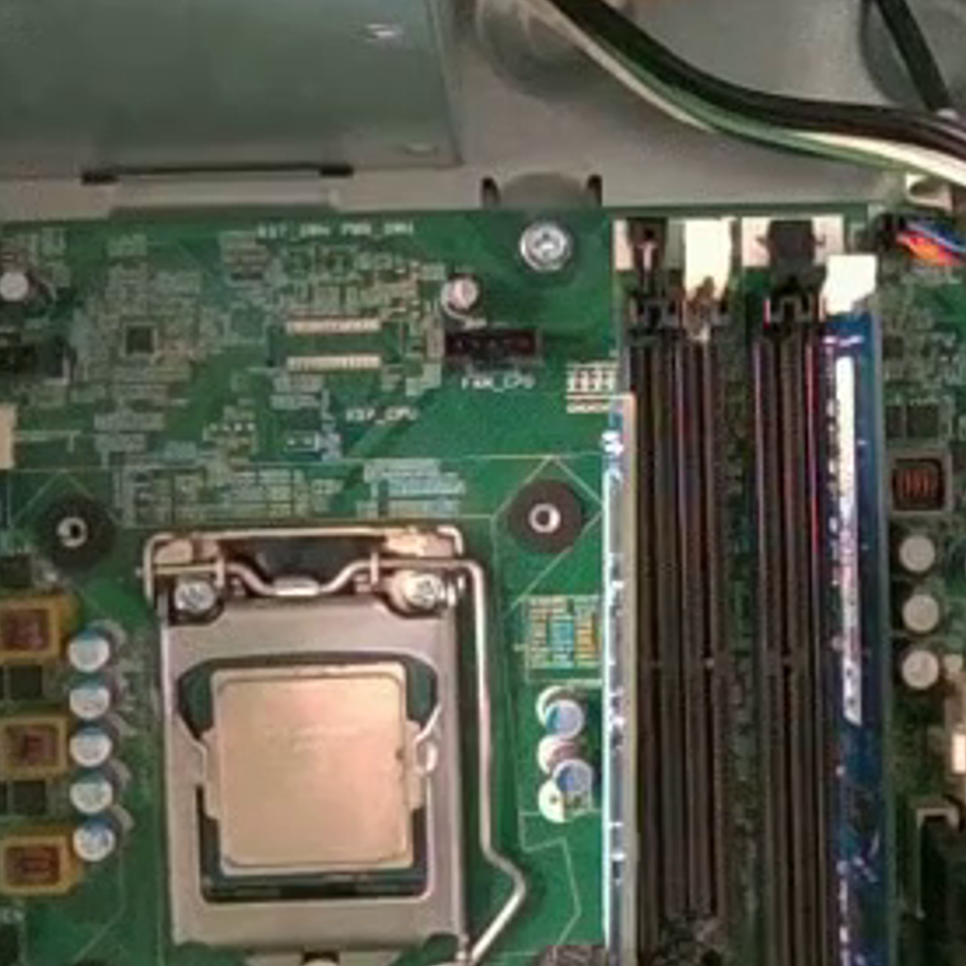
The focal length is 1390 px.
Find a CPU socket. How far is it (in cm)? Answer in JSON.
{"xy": [323, 649], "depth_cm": 21.8}
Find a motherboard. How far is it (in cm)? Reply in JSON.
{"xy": [131, 659], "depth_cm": 21.8}
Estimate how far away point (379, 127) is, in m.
0.203
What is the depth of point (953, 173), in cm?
21.6
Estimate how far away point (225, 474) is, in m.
0.221
